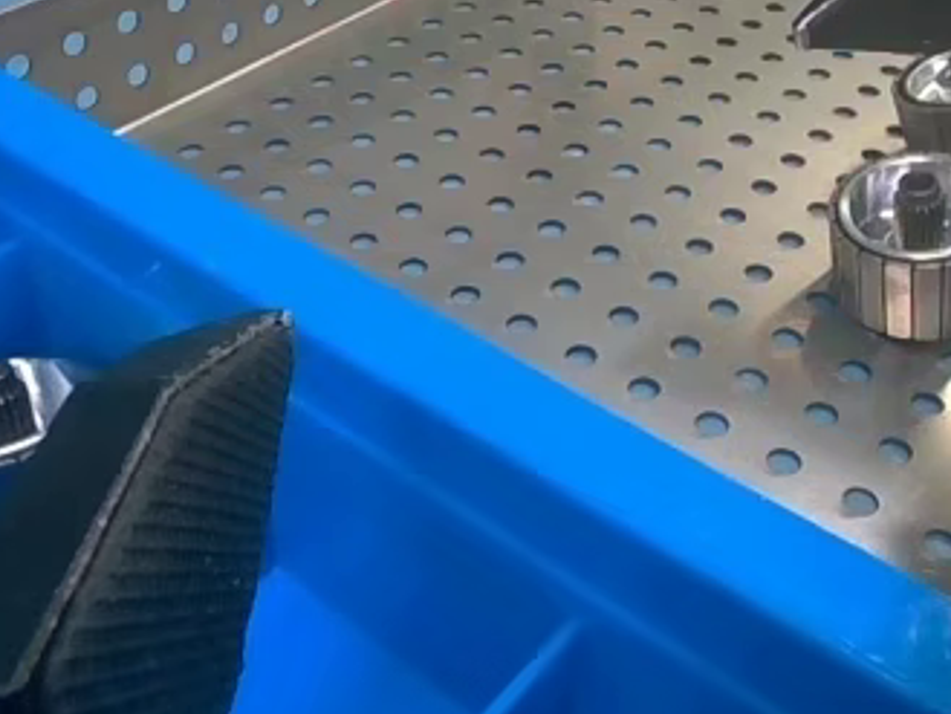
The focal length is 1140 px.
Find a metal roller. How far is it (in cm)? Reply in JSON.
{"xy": [920, 221], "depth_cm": 22.8}
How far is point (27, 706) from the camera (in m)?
0.058
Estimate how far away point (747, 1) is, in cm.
35.8
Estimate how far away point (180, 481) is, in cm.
7.5
